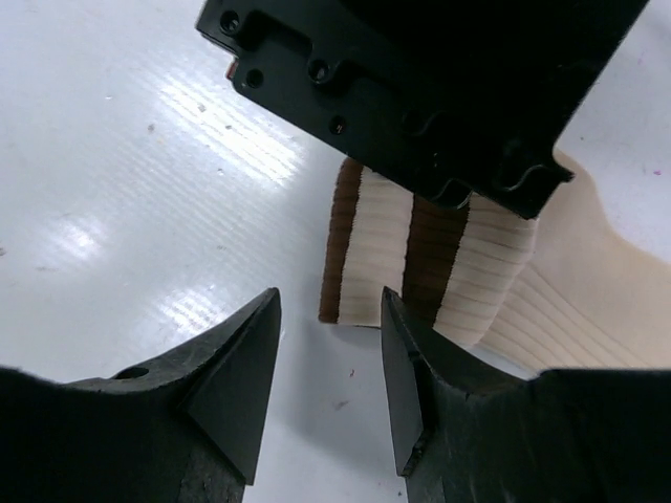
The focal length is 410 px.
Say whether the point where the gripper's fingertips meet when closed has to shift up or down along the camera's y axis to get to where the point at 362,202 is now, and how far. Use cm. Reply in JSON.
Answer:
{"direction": "up", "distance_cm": 3.7}

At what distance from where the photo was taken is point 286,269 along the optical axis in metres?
0.18

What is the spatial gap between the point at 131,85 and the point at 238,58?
12.7cm

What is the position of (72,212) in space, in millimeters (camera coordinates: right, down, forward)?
(-120, -16, 180)

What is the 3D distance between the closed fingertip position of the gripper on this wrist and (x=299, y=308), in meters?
0.04

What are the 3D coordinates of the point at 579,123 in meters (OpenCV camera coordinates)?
(0.111, -0.060, 0.193)

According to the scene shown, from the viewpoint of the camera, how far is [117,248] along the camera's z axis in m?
0.18

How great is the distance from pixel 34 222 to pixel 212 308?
87 millimetres

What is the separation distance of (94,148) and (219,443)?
0.515ft

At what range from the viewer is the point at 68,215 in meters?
0.18

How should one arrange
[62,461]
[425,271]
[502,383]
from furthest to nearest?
[425,271] > [502,383] > [62,461]

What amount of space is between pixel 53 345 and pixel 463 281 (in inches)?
7.03

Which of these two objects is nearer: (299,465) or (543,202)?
(543,202)

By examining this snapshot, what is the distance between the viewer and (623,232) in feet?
0.63

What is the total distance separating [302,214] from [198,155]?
0.05m

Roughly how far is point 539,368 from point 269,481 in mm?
131

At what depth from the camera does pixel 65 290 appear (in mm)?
178

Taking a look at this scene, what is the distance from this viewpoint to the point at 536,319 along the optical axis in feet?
0.62

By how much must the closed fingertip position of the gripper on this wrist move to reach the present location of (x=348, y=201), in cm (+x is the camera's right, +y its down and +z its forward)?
(0.7, -3.8, 1.7)

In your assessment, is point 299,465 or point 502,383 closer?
point 502,383

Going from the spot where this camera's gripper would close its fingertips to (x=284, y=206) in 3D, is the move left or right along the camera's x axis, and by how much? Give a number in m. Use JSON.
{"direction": "left", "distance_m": 0.021}

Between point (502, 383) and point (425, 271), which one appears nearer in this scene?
point (502, 383)

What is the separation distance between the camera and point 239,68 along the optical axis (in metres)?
0.09

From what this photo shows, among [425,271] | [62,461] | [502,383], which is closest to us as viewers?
[62,461]

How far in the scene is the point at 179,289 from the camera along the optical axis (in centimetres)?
18.1

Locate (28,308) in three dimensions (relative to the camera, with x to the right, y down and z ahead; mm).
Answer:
(-137, 26, 177)

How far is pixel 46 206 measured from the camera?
0.589ft
